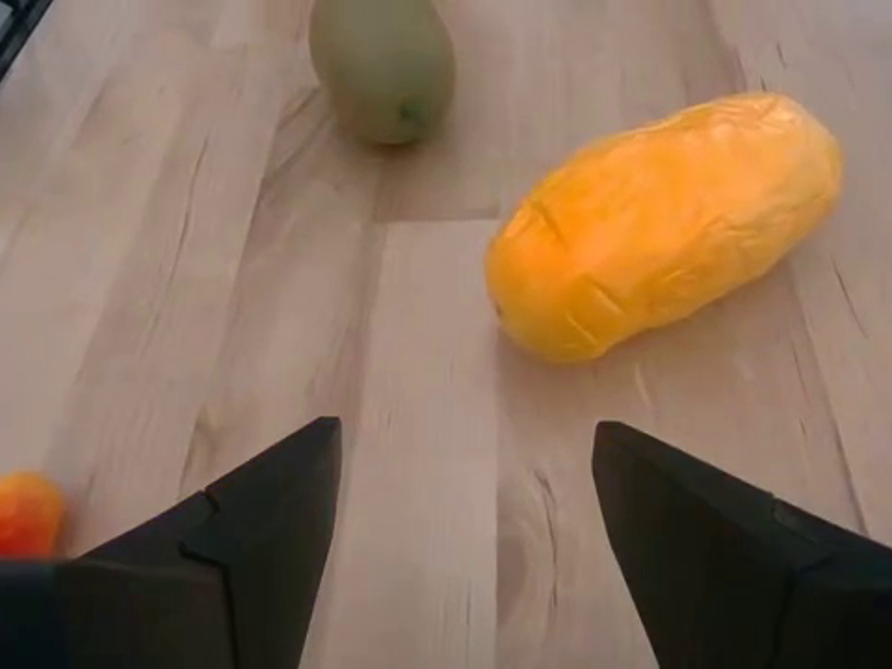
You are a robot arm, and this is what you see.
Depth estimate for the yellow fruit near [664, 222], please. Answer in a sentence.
Relative to the camera, the yellow fruit near [664, 222] sits at a depth of 0.146 m.

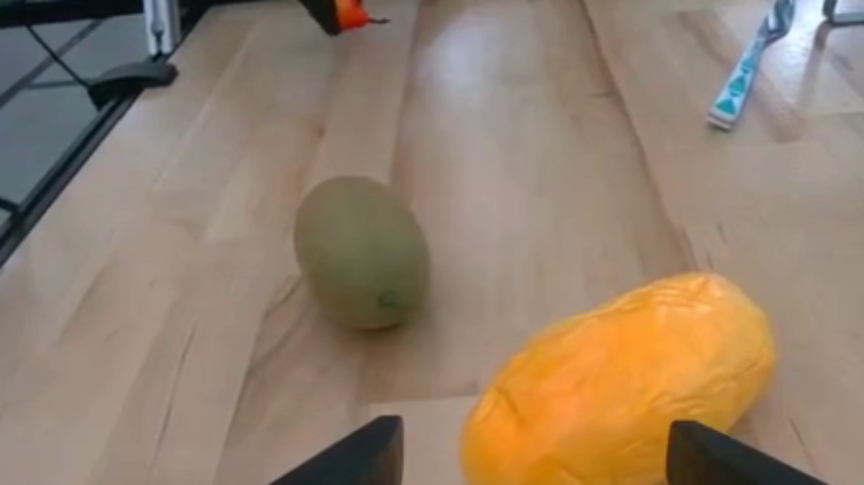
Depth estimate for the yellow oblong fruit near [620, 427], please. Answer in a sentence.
Relative to the camera, the yellow oblong fruit near [620, 427] sits at a depth of 0.163 m.

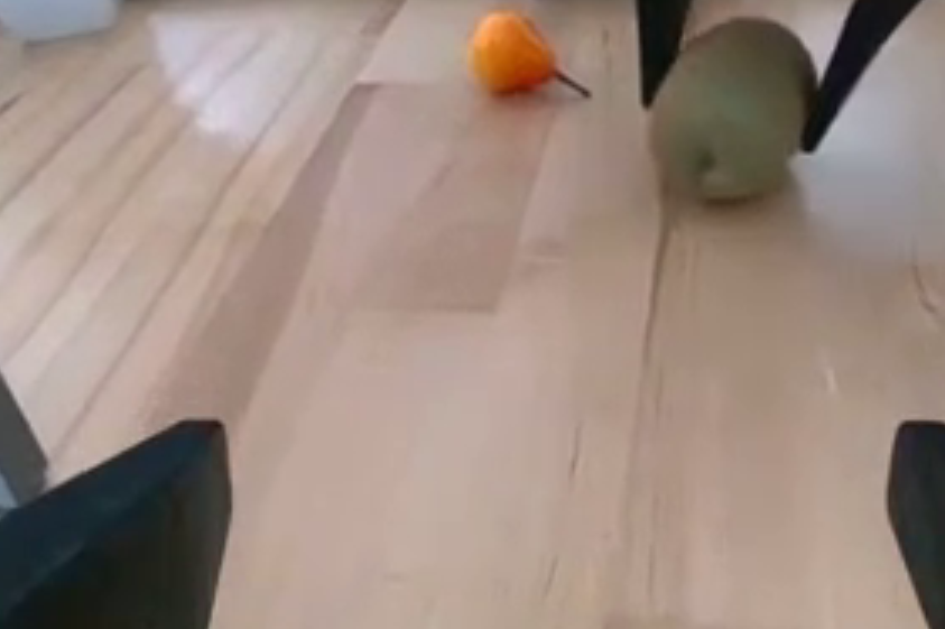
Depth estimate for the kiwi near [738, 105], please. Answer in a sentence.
Relative to the camera, the kiwi near [738, 105] sits at a depth of 0.353 m.

